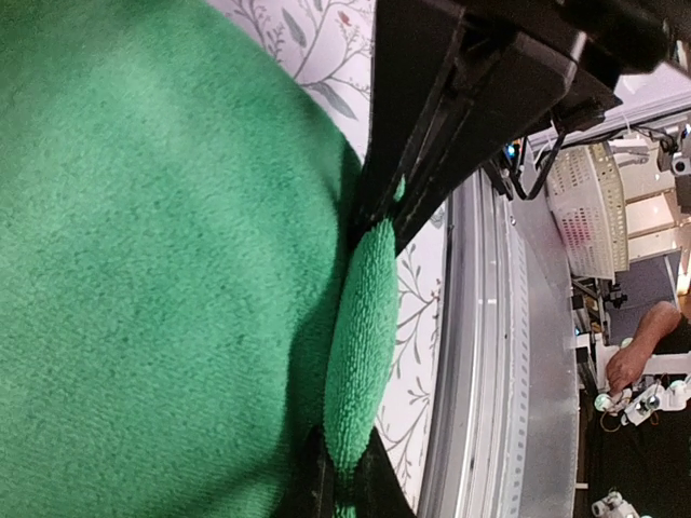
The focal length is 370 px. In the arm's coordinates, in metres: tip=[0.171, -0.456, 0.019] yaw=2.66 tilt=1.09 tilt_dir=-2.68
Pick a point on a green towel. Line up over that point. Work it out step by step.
Green towel: at (176, 180)
Spot straight below the gripper: (336, 439)
Gap right in the picture ≈ -0.055 m
Gap up in the picture ≈ 0.058 m
Picture right, in the arm's axes = (cos(yaw), sin(yaw)) = (cos(2.66), sin(2.66)) = (-0.886, 0.463)
Picture up, in the arm's axes = (-sin(yaw), cos(yaw)) = (-0.463, -0.886)
Move = gap right · picture right + gap up · picture up = -0.055 · (-0.886, 0.463) + 0.058 · (-0.463, -0.886) = (0.022, -0.077) m
New position = tip + move = (0.171, -0.456) + (0.022, -0.077) = (0.193, -0.533) m
Distance to move = √(0.022² + (-0.077)²) = 0.080 m
Lined up before moving (within 0.02 m)? 0.080 ≥ 0.02, so no
